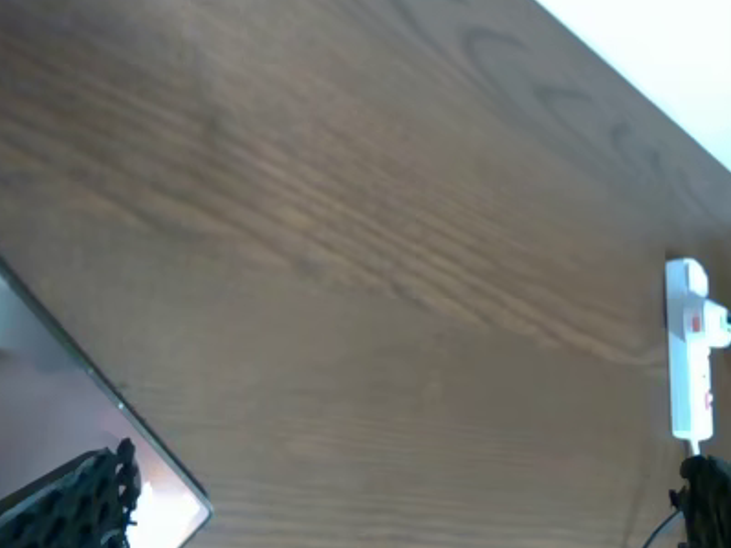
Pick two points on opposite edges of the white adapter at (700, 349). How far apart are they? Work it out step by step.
Real size ~ 20.2 cm
Edge pixels: (697, 263), (705, 439)
Apparent size = sqrt((705 - 697)**2 + (439 - 263)**2) = 176 px
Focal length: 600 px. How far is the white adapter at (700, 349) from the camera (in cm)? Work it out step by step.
Depth = focal length * real size / apparent size = 600 * 20.2 / 176 = 68.9 cm
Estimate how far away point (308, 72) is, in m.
0.398
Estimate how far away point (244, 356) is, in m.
0.336
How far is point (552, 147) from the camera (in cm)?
58.8
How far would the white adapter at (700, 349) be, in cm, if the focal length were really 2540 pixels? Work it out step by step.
Depth = focal length * real size / apparent size = 2540 * 20.2 / 176 = 291.5 cm
